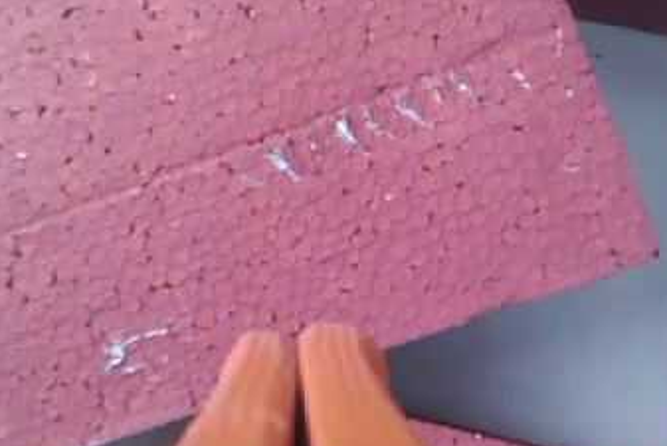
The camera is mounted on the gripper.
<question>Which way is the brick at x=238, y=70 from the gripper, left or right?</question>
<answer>left</answer>
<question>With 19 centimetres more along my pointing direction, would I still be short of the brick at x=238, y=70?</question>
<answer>no</answer>
